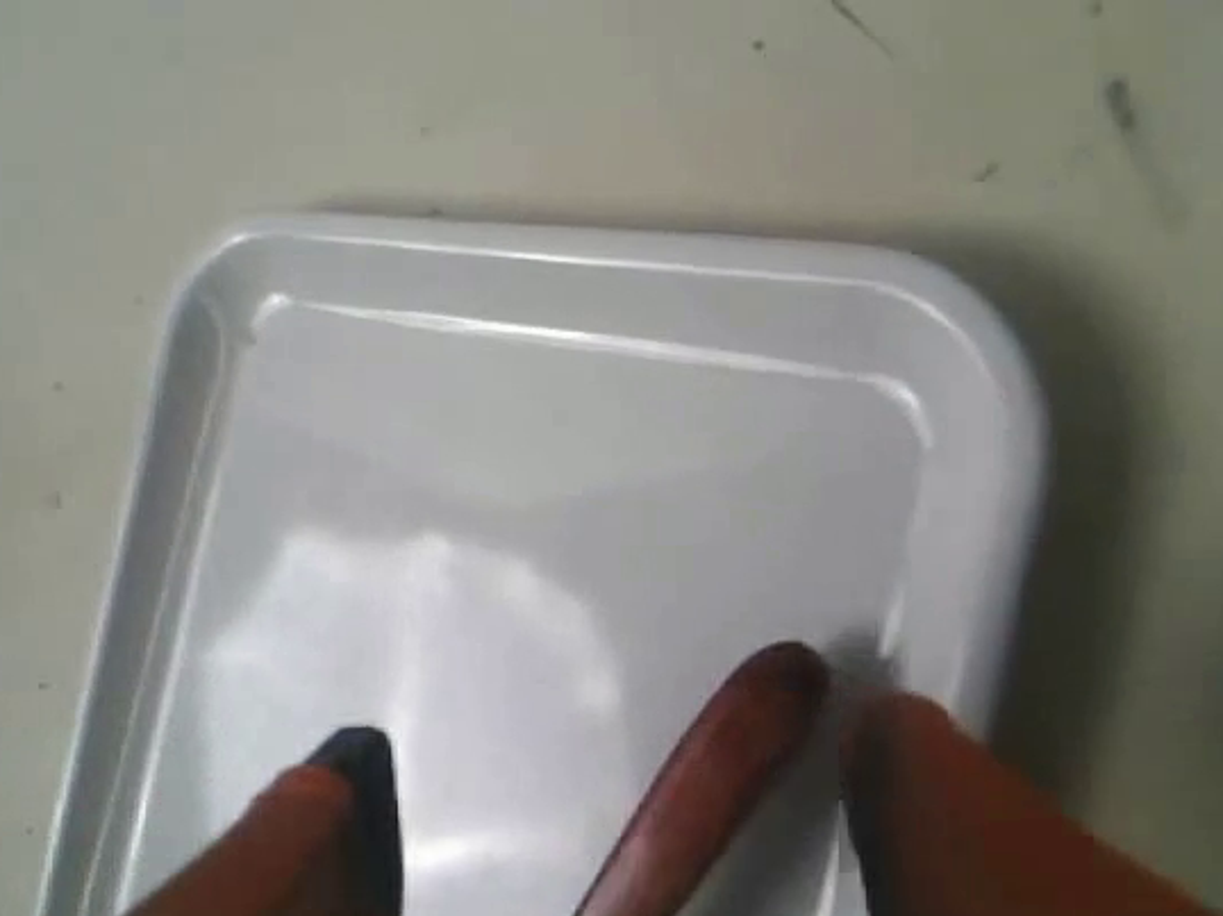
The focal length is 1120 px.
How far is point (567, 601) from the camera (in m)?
0.188
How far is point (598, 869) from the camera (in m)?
0.180
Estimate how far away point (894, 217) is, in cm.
16.3
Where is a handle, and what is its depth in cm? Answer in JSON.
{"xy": [676, 853], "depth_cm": 15.7}
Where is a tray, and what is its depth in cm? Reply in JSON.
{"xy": [530, 455], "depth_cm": 19.5}
